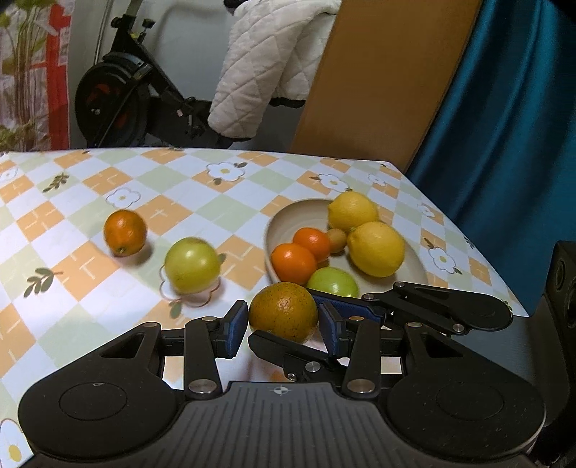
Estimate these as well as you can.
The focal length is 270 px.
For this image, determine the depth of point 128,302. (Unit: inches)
~7.7 in
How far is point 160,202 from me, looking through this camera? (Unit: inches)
~11.5 in
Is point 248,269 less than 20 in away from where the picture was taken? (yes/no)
yes
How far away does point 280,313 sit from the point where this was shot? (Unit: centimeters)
~13.8 cm
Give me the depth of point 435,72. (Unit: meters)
~0.465 m
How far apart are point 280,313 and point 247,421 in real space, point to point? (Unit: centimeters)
~9.1 cm
